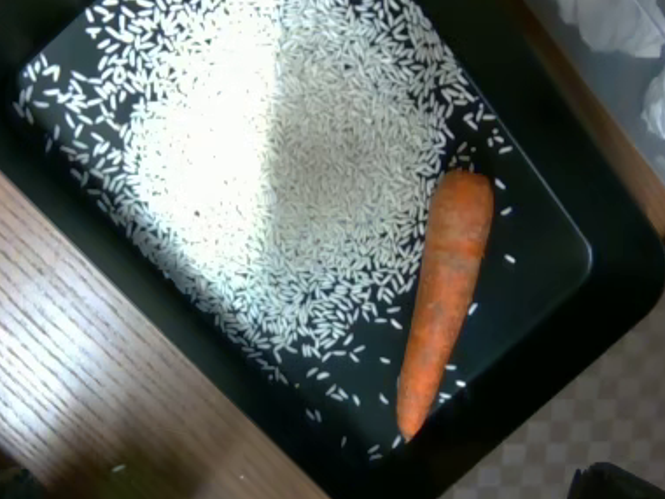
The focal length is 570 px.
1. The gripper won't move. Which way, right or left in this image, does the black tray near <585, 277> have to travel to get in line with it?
left
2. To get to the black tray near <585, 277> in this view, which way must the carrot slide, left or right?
right
